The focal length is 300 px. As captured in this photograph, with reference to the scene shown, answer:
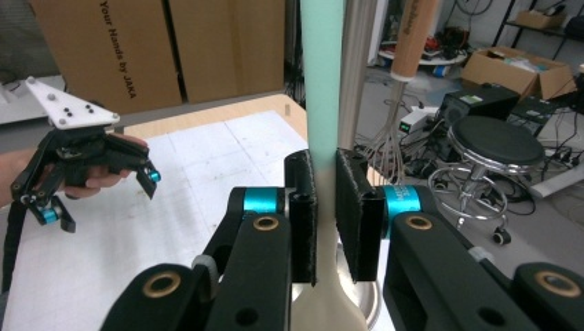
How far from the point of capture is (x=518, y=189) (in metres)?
1.507

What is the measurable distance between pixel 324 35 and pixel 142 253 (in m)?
0.437

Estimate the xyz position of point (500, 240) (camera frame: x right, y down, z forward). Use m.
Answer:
(0.865, 0.314, 1.232)

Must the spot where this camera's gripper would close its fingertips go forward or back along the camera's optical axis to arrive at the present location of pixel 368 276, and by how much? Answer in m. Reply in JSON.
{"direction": "back", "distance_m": 0.032}

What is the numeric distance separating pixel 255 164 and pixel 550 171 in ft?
5.933

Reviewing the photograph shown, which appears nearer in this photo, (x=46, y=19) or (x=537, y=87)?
(x=46, y=19)

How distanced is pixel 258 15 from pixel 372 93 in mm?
1052

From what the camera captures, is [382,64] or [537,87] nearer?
[537,87]

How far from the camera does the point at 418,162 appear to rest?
5.360ft

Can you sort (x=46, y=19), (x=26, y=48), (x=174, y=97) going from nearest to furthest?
(x=46, y=19)
(x=174, y=97)
(x=26, y=48)

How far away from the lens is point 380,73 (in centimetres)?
274.3

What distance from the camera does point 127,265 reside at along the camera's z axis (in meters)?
0.406

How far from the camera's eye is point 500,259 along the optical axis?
1189 mm

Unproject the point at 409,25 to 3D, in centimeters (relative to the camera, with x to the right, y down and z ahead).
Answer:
(8.3, -9.8, 21.0)

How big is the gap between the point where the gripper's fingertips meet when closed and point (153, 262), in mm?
382

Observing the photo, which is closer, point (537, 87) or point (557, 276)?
point (557, 276)

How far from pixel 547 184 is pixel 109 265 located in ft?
6.045

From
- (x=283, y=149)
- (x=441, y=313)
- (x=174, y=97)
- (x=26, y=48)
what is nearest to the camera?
(x=441, y=313)

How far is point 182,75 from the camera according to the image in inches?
79.41

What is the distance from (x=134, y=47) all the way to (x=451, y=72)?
8.702 feet

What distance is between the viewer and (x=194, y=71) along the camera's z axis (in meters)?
2.021

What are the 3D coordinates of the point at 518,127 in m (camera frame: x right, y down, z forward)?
(0.891, -0.147, 1.169)

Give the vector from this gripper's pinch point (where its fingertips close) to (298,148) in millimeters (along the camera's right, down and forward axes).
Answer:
(4, -42, 524)

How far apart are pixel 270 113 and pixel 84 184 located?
44.4cm

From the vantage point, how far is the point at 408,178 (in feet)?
5.184

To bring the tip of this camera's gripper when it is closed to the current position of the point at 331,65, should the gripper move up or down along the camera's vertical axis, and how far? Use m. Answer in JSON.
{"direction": "up", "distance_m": 0.035}

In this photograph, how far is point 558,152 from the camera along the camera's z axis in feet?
5.651
